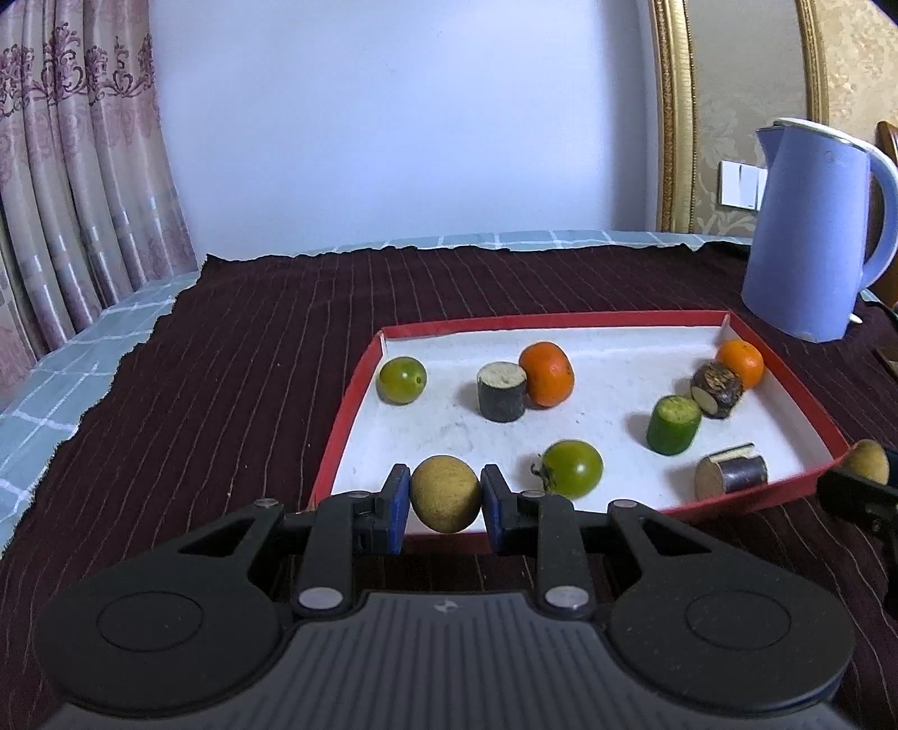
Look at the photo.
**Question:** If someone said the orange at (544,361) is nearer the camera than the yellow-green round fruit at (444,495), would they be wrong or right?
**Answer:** wrong

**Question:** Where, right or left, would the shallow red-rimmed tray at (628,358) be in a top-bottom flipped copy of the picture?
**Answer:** right

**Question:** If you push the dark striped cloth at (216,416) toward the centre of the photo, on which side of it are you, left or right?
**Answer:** left

